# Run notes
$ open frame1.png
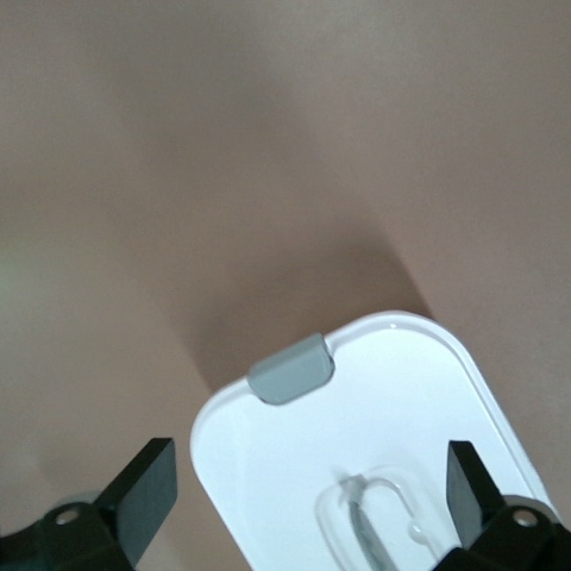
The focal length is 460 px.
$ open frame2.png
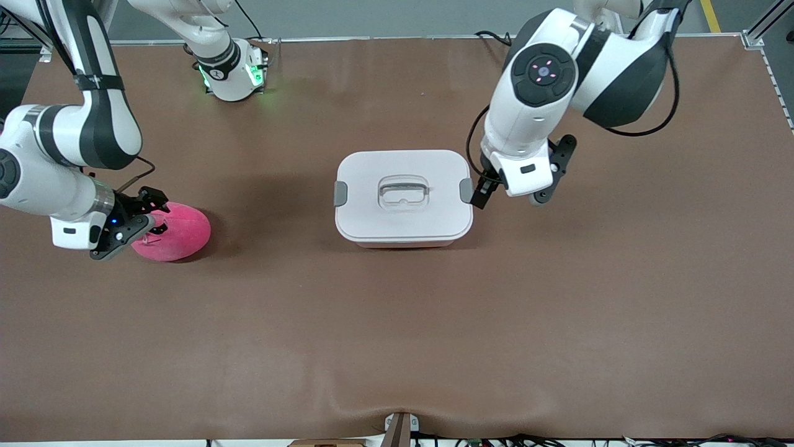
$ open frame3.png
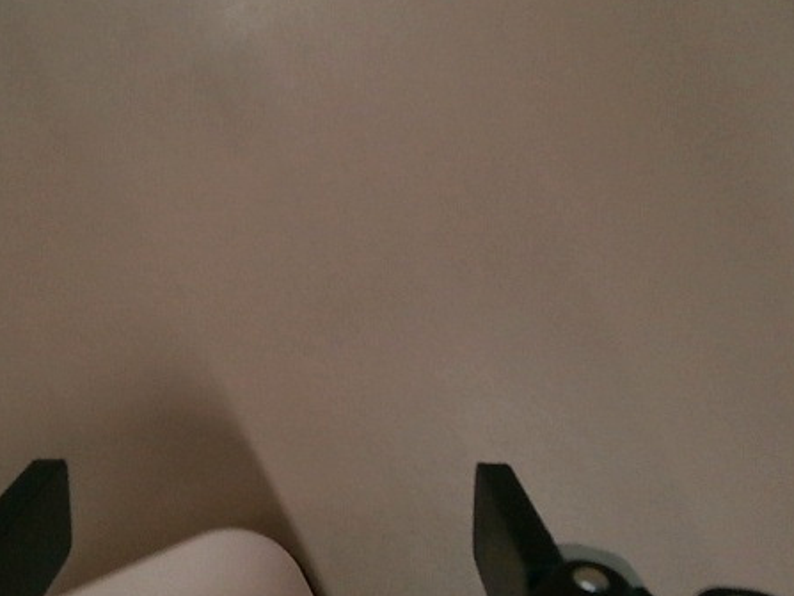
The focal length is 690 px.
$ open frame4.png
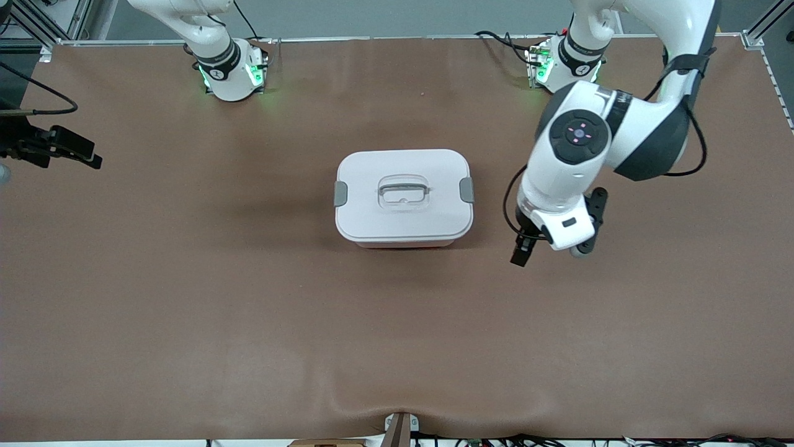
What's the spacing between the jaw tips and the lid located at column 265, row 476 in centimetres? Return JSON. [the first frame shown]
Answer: {"answer_cm": 21.4}
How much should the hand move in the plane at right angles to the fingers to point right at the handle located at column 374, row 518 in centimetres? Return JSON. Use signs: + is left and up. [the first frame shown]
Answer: {"left_cm": -3.6, "up_cm": -13.0}
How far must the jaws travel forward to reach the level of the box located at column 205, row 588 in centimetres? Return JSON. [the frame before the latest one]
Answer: {"answer_cm": 15.4}
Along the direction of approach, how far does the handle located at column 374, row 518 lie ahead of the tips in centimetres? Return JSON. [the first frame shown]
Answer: {"answer_cm": 18.0}
